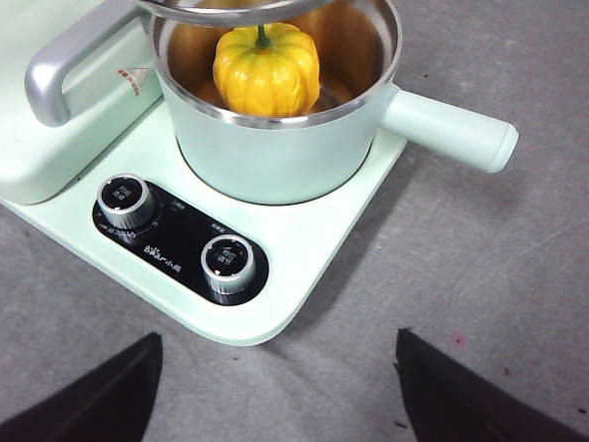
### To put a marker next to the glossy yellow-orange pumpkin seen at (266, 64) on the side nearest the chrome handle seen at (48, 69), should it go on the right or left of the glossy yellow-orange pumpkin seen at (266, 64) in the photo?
Left.

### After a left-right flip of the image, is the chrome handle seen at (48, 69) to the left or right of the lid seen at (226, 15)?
Right.

